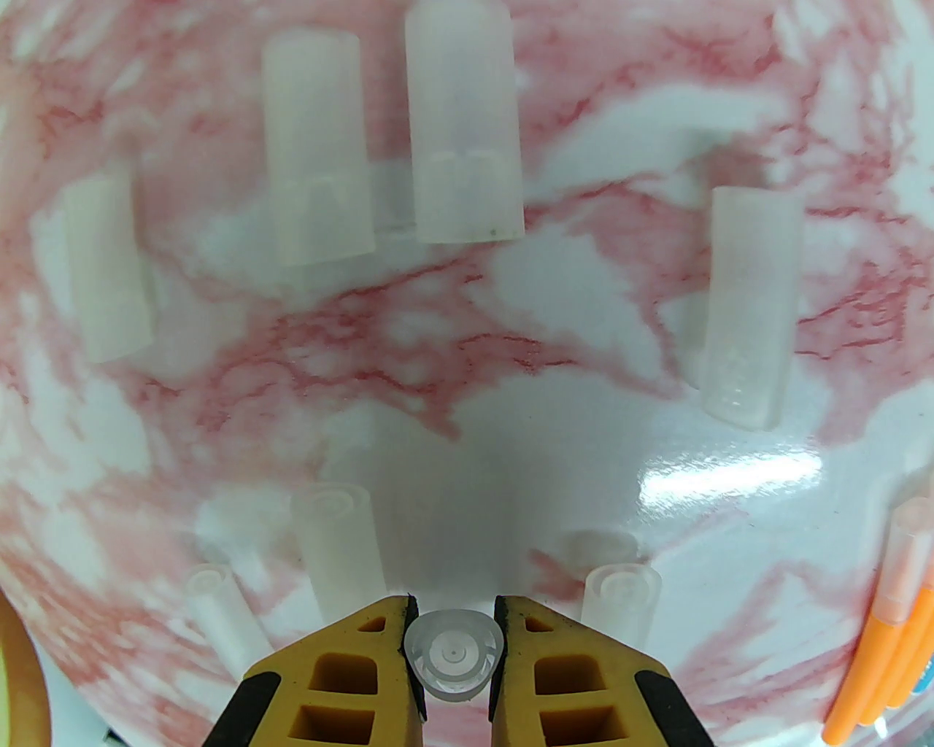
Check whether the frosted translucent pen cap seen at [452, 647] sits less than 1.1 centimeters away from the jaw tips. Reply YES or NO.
NO
